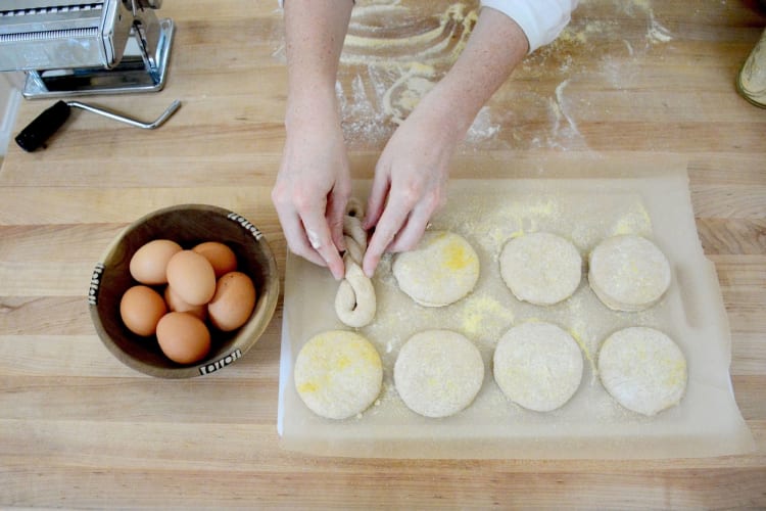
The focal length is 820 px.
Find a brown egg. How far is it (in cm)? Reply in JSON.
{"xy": [232, 302], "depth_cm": 76.1}
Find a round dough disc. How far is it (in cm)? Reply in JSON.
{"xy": [338, 374], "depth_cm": 78.6}
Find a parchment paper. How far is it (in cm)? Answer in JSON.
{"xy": [494, 312], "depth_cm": 83.7}
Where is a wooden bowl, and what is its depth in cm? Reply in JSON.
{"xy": [188, 237], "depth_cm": 80.9}
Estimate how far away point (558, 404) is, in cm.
77.9
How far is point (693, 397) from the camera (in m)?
0.792
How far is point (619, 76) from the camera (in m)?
0.958
